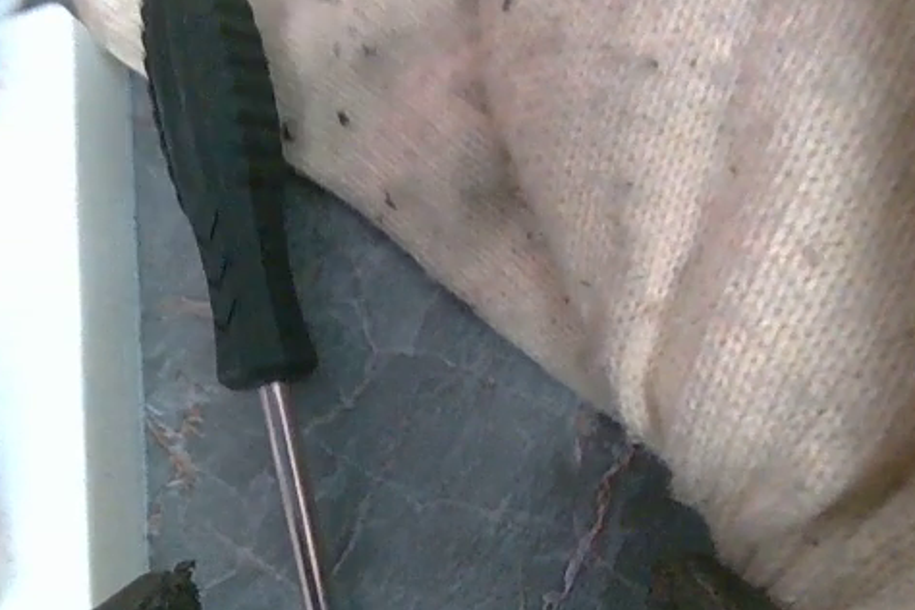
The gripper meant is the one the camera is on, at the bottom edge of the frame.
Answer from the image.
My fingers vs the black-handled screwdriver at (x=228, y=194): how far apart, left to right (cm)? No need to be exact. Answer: Left 3 centimeters.
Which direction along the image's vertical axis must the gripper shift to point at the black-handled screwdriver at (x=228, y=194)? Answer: Up.
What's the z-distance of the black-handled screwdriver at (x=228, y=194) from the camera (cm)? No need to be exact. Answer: 11 centimeters.
